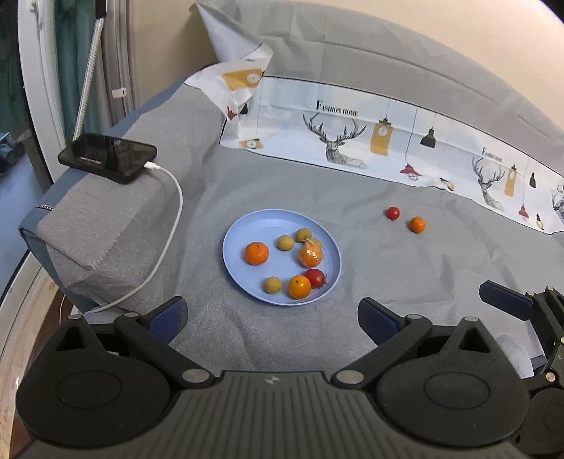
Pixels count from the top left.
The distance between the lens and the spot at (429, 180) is 67 cm.
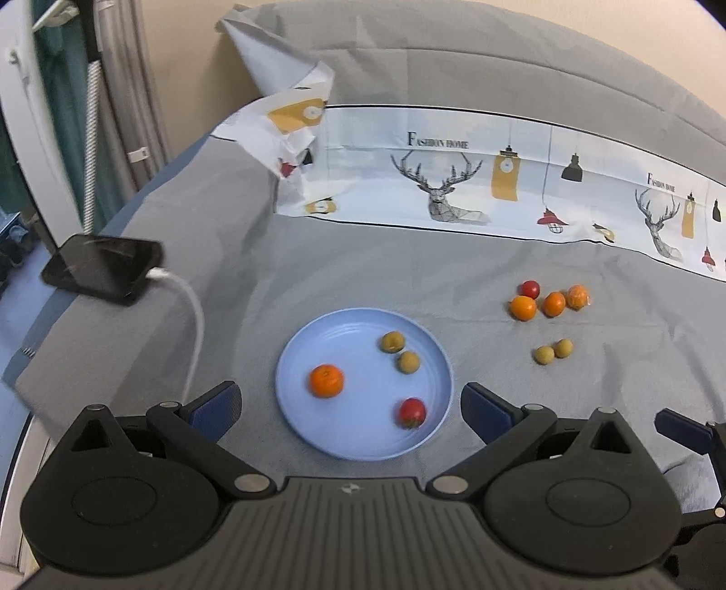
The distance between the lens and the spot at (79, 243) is 28 cm.
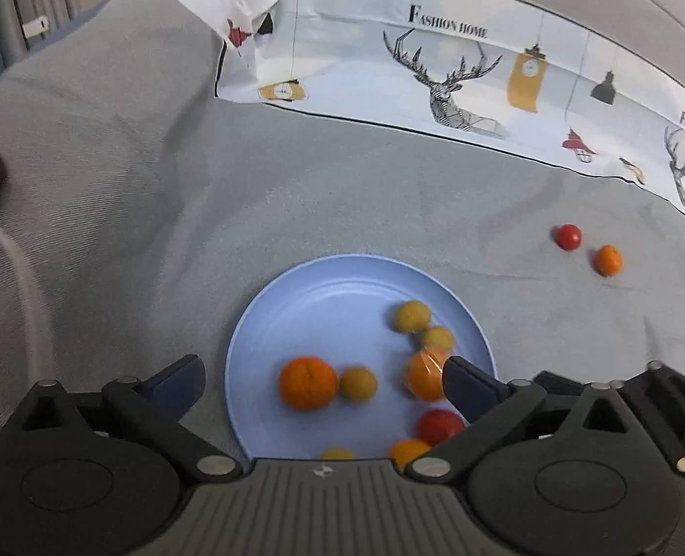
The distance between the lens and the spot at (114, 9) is 21 cm.
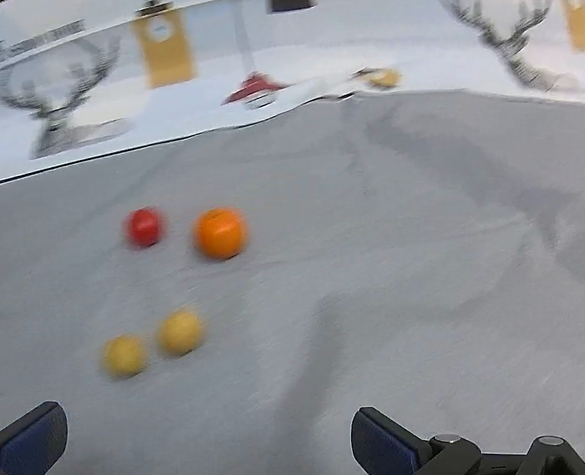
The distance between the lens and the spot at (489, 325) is 27 cm.
